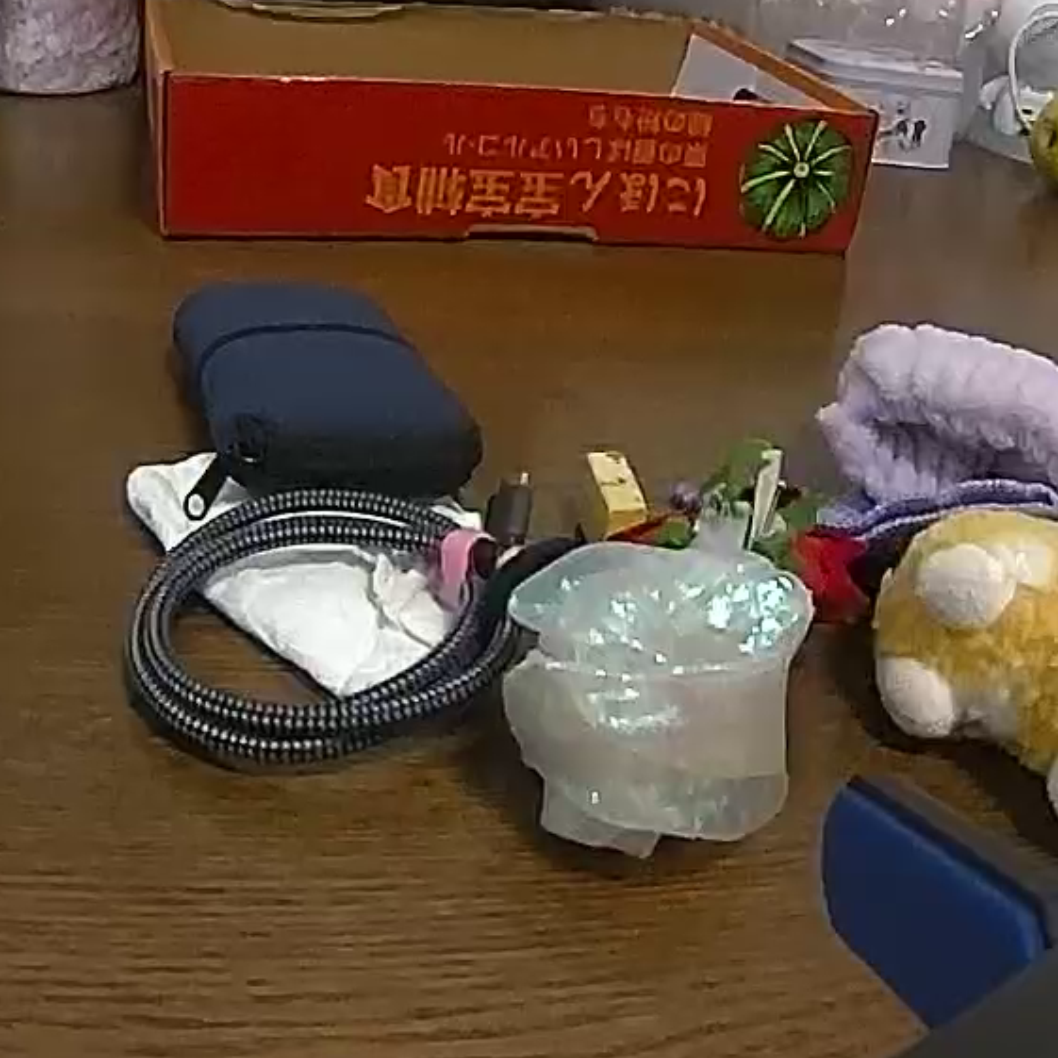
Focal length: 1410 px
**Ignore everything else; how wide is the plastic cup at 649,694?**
5.5 centimeters

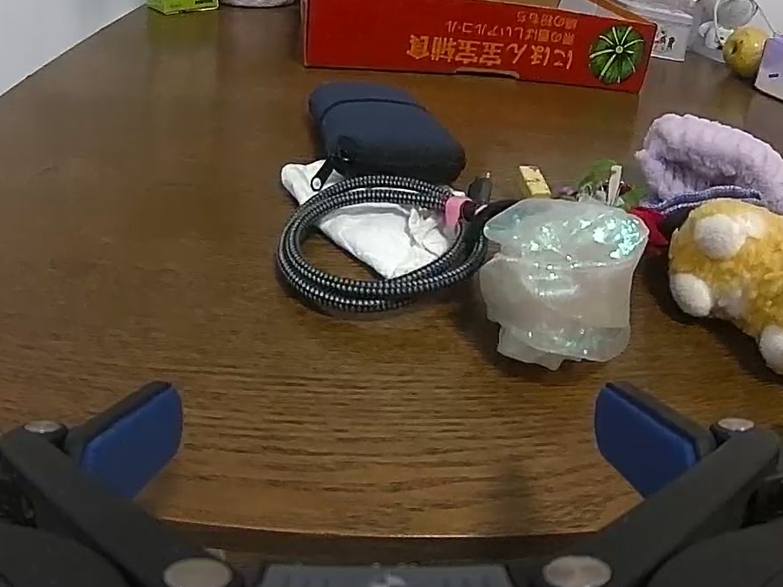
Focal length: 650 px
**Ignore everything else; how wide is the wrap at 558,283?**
5.5 centimeters

